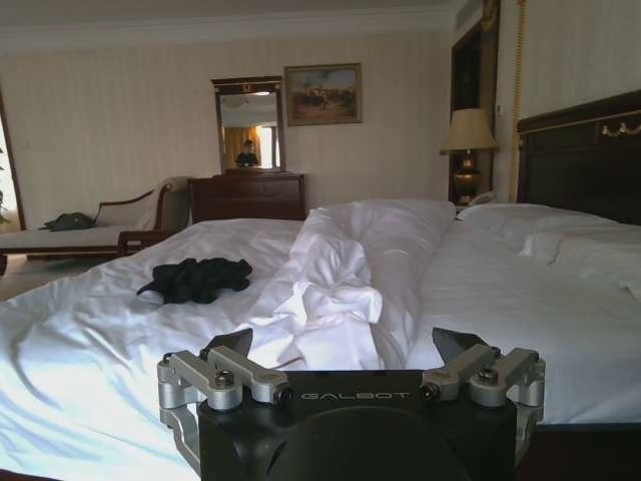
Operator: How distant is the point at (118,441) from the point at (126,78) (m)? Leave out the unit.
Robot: 4.31
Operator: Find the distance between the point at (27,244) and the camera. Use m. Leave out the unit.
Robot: 3.75
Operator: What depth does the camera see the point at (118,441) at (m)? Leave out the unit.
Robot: 0.78
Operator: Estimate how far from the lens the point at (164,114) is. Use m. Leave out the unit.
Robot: 4.20
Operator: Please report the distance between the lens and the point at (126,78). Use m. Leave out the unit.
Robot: 4.14
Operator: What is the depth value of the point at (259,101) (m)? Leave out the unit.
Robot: 4.11
